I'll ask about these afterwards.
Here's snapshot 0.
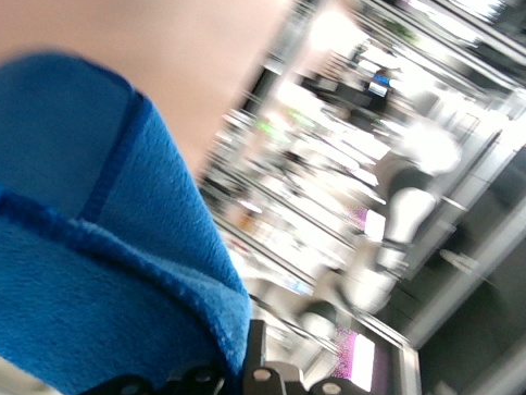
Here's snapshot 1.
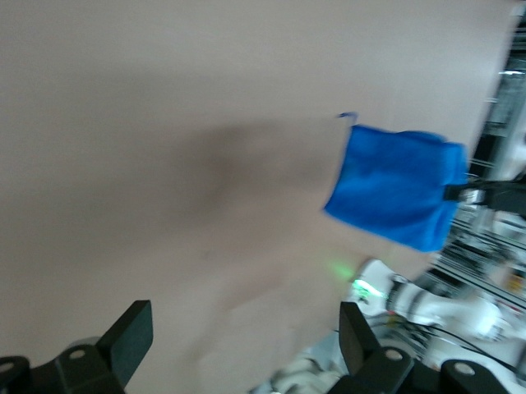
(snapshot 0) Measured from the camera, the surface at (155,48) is 73.3 cm away.
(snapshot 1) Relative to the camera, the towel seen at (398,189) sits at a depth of 43.6 cm.
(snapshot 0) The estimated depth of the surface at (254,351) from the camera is 13.5 cm.
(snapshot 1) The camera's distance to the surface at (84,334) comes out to 53.3 cm.
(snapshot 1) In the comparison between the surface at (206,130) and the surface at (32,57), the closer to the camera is the surface at (32,57).
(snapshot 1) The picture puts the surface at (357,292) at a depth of 111.7 cm.
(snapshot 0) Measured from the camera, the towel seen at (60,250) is 17.7 cm away.
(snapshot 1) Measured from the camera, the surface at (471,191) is 41.3 cm away.
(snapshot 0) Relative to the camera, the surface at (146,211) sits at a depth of 22.0 cm.
